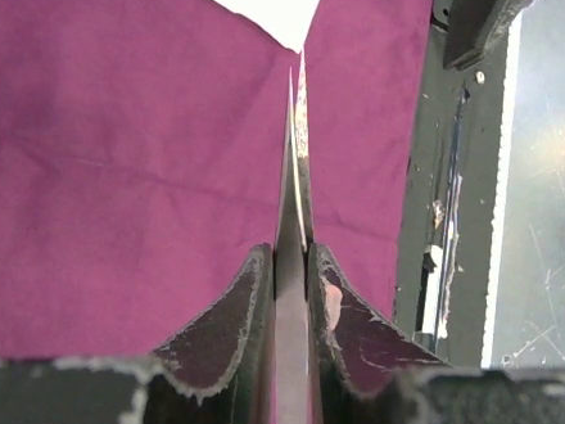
By my estimate, the spot at pixel (340,85) is 40.7 centimetres from the camera.
Behind the spot at pixel (213,168), at a greater camera distance, sits the spot at pixel (536,139), by 15.8 centimetres.
The image puts the spot at pixel (416,100) at a depth of 44.1 centimetres.
By my estimate, the spot at pixel (150,153) is 33.7 centimetres from the camera.
From the spot at pixel (150,153) to the spot at pixel (182,64) it is 6.1 centimetres.
